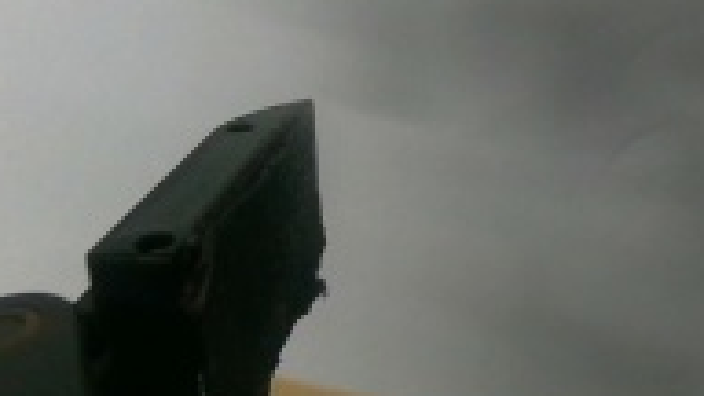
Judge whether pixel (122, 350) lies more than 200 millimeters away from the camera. Nope
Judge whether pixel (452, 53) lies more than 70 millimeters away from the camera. Yep
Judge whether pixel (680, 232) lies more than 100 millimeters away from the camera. Yep
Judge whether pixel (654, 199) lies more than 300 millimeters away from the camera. Nope
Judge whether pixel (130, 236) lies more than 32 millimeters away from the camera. Yep
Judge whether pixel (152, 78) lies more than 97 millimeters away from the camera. Yep
